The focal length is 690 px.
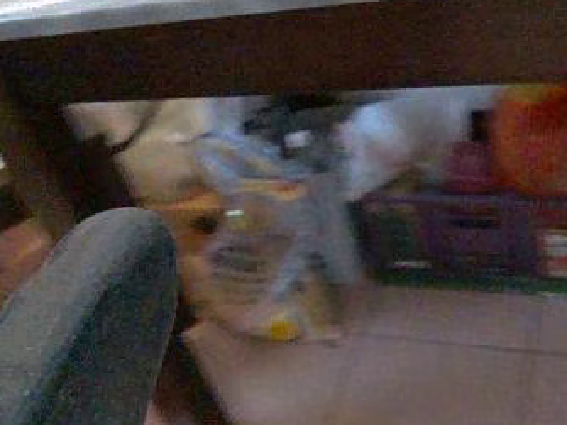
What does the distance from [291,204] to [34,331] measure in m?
0.956

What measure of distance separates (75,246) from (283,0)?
381mm

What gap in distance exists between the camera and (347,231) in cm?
116.7

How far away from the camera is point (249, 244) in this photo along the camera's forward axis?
1105 millimetres

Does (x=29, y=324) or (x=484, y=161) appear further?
(x=484, y=161)

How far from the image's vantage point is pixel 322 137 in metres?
1.090

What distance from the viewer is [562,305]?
3.527 feet

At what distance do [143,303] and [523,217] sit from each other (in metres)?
1.024

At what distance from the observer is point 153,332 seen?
93mm

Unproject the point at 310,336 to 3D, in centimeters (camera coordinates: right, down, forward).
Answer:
(4.9, 21.3, 117.3)

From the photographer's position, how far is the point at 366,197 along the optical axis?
44.87 inches

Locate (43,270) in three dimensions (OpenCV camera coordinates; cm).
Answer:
(-2.7, 0.7, 8.2)

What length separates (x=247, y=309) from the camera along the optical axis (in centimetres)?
117.1

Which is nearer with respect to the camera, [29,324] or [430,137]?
[29,324]

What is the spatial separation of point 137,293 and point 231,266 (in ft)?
3.472

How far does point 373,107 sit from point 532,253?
1.156ft

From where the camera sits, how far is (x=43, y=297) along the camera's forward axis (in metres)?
0.075

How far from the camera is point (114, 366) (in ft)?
0.258

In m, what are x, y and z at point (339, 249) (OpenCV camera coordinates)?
(0.099, 0.065, 1.179)

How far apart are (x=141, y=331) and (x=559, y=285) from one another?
1.109 m
